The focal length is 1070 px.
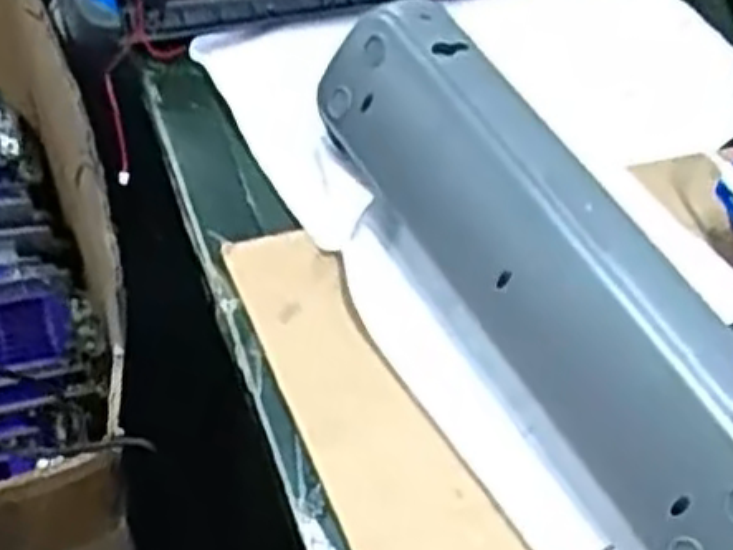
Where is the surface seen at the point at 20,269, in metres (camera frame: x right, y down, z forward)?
(-0.271, -0.003, 0.869)

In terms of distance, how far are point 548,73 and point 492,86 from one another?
0.200 meters

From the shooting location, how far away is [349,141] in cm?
50.3

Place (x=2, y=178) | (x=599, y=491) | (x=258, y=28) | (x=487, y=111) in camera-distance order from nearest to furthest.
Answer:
(x=599, y=491)
(x=487, y=111)
(x=258, y=28)
(x=2, y=178)

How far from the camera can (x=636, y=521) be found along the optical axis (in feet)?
1.260

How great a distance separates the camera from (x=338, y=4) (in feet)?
1.931

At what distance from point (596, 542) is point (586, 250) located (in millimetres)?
112

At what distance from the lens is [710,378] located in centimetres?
37.5

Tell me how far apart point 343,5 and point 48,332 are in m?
0.377

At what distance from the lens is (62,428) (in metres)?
0.770

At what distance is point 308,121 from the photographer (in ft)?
1.935

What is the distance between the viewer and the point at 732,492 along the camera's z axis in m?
0.357

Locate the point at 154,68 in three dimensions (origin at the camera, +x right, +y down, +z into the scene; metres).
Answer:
(-0.105, -0.102, 0.556)

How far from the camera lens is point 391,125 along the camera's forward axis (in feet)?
1.576

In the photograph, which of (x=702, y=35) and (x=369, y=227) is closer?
(x=369, y=227)

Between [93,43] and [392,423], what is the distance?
25.1 cm

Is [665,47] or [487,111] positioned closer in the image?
[487,111]

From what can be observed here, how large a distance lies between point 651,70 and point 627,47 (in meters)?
0.020

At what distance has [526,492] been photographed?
1.383ft

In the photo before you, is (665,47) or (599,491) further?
(665,47)

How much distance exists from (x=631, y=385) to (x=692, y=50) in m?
0.287

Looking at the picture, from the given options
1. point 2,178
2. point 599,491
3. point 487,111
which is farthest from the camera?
point 2,178

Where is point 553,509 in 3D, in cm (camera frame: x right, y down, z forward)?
(7.4, 9.2, 41.3)
